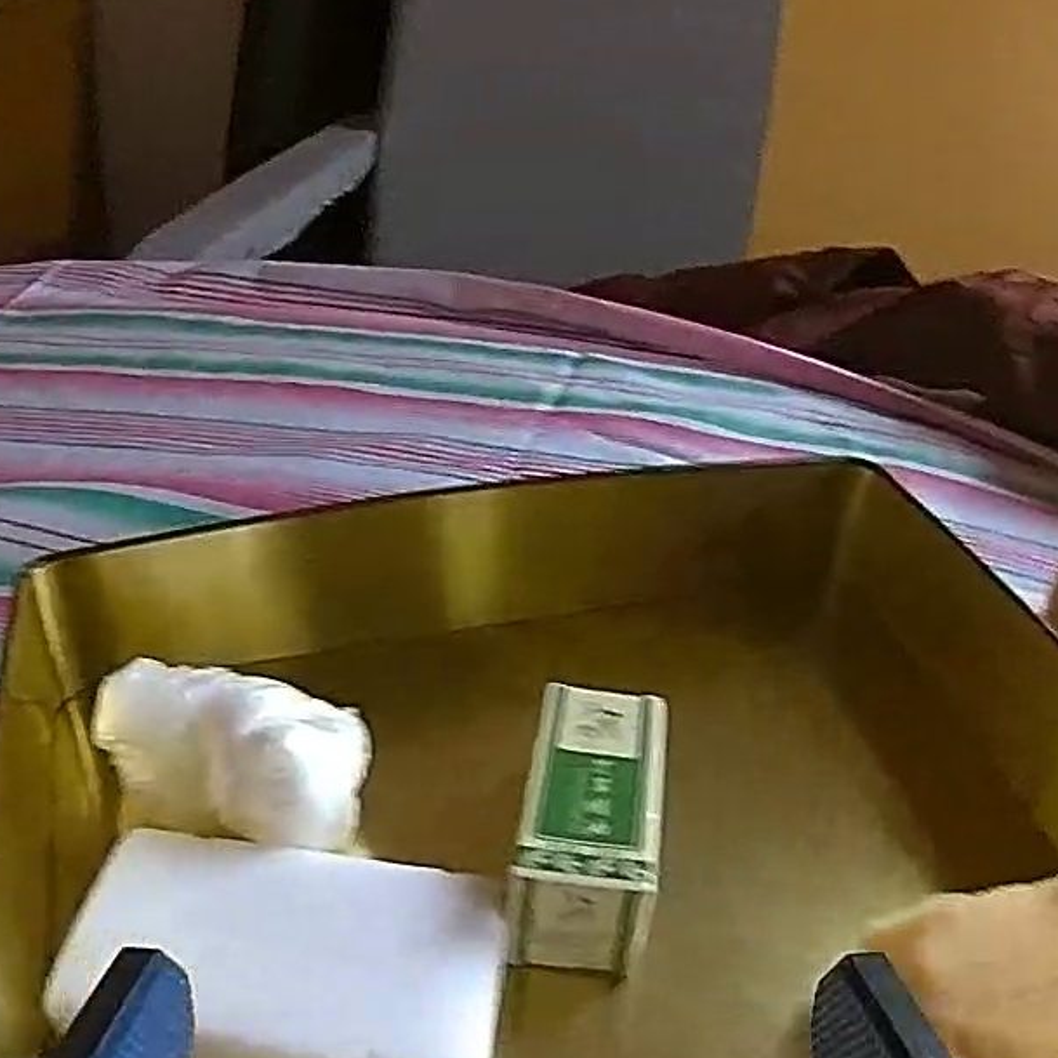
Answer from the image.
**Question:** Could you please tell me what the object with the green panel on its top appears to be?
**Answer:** It appears to be a small, pale carton with green printed markings.

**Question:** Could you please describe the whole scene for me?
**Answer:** A shiny gold container sits on a pink, white and green striped cloth, with a crumpled white wad, a flat white item and a small green and cream carton inside. Two dark gripper tips reach in from the bottom of the view, and a tan object is partly visible at the lower right. Behind the cloth there are dark reddish fabric, a grey panel and a yellow-orange wall.

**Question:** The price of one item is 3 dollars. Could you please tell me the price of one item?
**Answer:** The price of one item is 3 dollars.

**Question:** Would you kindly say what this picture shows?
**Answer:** It shows a gold-coloured container holding a few small items, resting on a striped cloth, with gripper tips at the bottom edge.

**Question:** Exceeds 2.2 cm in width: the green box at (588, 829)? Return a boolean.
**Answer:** True

